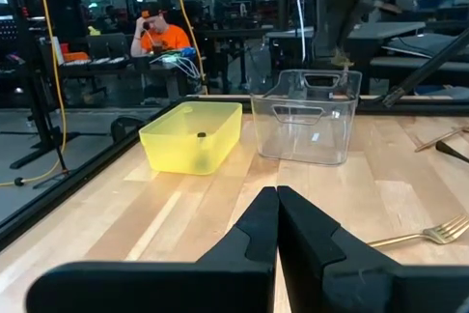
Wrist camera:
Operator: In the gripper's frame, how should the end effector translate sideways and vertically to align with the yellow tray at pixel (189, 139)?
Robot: left: 9.4 cm; down: 9.7 cm
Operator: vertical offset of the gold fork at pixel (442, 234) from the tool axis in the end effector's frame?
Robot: down: 15.0 cm
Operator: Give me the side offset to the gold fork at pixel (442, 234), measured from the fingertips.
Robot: right: 20.3 cm
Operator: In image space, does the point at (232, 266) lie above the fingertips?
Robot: no
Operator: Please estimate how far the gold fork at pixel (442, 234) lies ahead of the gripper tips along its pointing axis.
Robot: about 18.7 cm
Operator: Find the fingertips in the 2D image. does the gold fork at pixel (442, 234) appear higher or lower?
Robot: lower
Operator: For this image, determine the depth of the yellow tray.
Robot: about 46.7 cm
